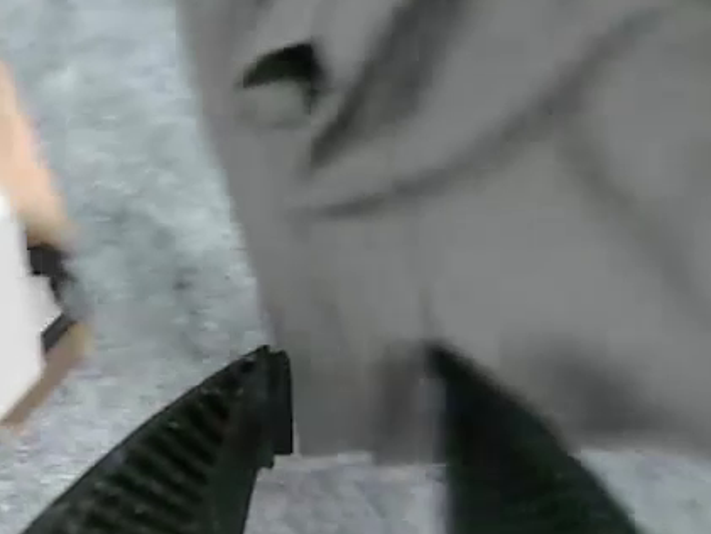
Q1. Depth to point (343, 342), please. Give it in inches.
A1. roughly 6.4 inches

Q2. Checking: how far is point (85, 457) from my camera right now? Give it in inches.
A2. roughly 7.4 inches

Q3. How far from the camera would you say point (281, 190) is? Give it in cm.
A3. roughly 14.9 centimetres

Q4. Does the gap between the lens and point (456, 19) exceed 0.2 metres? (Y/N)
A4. N

